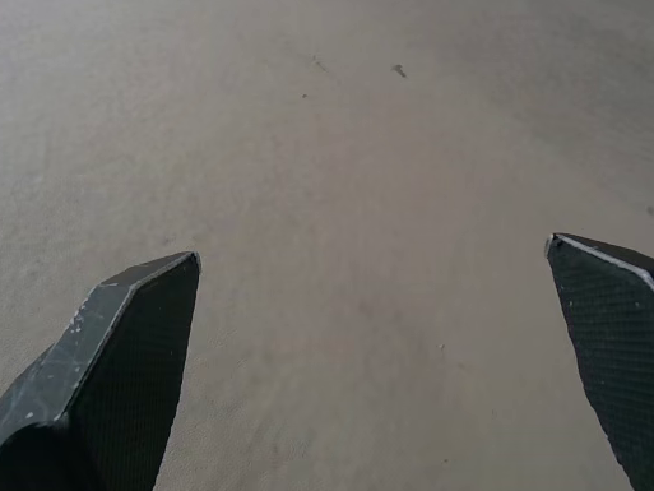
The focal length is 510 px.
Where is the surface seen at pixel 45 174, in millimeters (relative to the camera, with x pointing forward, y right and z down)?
(148, -84, -21)

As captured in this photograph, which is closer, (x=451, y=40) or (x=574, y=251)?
(x=574, y=251)

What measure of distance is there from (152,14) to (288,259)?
0.128 m

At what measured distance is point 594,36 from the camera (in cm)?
26.9

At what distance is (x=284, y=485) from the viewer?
11.3 cm

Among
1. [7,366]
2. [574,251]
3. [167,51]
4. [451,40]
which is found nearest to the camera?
[574,251]

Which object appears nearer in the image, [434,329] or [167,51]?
[434,329]

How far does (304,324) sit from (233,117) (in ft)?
0.267

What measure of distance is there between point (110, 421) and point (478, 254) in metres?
0.125

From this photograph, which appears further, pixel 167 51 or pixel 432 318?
pixel 167 51

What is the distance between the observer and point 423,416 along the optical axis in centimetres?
12.8

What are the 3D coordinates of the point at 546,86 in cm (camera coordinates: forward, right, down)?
(22.9, 10.1, -7.4)

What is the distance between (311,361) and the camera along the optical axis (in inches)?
5.16

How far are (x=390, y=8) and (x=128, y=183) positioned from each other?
161 mm

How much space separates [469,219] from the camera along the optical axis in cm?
16.9

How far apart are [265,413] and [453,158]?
115mm

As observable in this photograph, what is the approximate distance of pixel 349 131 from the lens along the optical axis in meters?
0.184

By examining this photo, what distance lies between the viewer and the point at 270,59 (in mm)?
199

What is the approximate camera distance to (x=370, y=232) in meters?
0.159

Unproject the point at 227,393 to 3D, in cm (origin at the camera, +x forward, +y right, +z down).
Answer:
(12.2, -2.4, 3.6)

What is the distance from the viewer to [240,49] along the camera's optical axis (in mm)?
200

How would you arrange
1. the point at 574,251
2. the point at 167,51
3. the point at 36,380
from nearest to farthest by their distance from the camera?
the point at 36,380 < the point at 574,251 < the point at 167,51

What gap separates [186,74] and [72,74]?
0.039 m
